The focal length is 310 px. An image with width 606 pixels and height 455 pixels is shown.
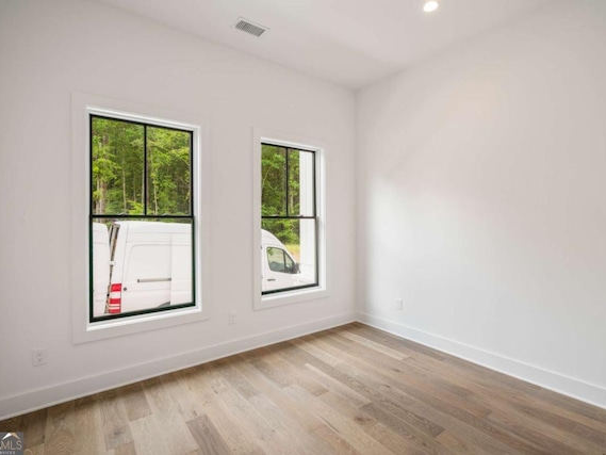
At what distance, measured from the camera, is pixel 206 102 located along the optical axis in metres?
2.99

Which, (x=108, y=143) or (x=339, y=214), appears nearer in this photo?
(x=108, y=143)

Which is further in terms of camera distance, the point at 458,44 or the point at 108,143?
the point at 458,44

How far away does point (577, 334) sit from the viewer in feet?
8.12

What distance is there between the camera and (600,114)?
2365 millimetres

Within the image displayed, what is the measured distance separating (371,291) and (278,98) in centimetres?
260

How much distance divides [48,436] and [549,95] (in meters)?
4.33

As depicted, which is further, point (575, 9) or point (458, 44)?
point (458, 44)

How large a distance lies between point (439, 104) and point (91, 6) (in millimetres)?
3252

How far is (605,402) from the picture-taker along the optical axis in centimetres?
232

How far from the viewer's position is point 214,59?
3.05 metres

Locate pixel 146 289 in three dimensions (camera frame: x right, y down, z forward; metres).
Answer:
(-1.43, 0.56, 2.84)

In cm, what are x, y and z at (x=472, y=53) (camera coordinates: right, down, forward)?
(163, -168, 308)

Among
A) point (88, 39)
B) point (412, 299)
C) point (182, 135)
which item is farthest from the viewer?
point (412, 299)

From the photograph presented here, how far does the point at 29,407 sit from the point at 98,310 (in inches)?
29.0

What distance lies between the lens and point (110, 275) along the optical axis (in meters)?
2.65

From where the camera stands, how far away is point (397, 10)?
263 centimetres

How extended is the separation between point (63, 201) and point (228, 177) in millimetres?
1354

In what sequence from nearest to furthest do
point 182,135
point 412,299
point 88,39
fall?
point 88,39, point 182,135, point 412,299

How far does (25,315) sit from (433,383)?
315cm

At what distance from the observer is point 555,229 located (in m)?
2.58

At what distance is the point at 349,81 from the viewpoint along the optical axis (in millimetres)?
3983

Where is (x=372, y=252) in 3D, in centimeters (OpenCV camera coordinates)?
(89, 31, 408)
